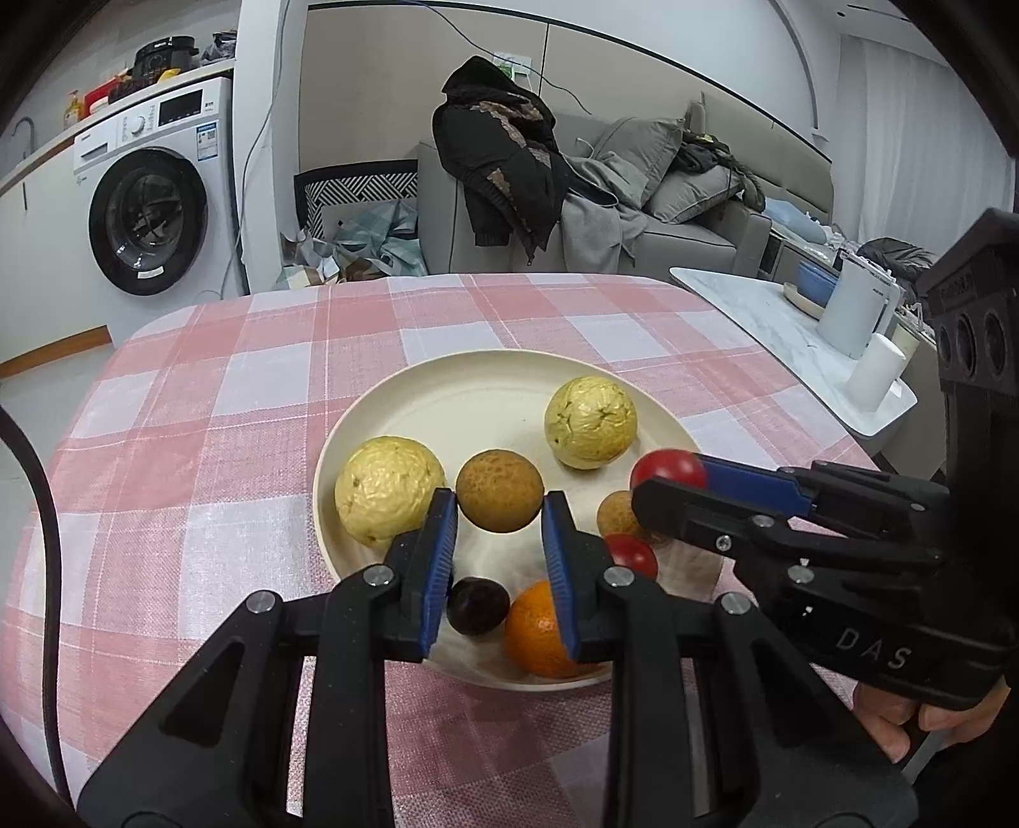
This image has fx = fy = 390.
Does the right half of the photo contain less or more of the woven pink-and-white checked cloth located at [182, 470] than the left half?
Less.

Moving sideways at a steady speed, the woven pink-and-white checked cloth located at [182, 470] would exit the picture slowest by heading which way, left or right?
Right.

